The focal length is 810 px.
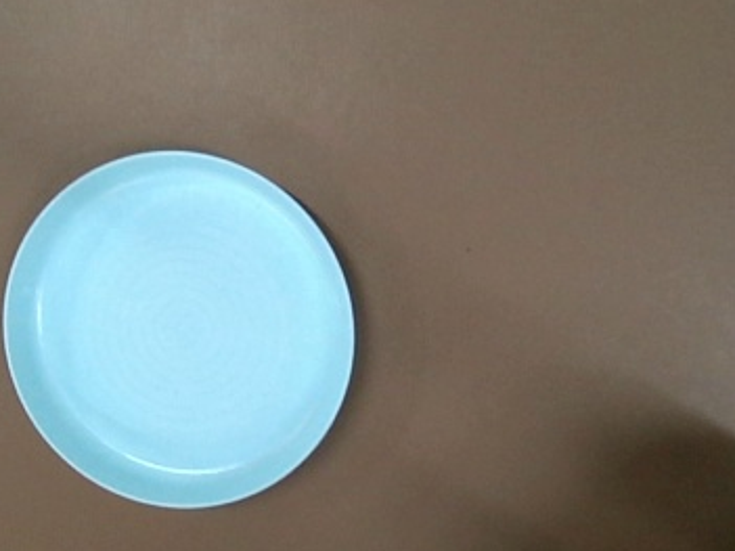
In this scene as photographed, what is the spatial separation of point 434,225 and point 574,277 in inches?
2.95

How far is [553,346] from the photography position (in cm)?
42.0

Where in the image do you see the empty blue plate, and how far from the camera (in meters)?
(181, 327), 0.426 meters

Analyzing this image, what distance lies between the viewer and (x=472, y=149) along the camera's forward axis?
412 millimetres

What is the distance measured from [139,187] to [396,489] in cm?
20.9

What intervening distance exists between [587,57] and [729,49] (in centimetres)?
6.6

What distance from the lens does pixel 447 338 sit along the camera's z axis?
1.387ft

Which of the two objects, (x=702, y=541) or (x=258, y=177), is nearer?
(x=258, y=177)

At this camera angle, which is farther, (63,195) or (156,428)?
(156,428)

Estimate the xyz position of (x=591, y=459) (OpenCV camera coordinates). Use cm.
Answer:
(11.5, 9.6, 42.5)

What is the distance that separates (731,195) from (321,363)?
21.8 centimetres

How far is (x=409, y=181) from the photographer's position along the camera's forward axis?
41.5 cm

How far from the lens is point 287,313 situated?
42.2 cm

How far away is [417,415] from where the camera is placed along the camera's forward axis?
42.8cm

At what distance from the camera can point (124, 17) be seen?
41.4 cm

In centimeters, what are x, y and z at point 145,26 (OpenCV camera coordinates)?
(-11.4, -12.8, 41.4)

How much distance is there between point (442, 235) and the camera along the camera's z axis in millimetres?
417
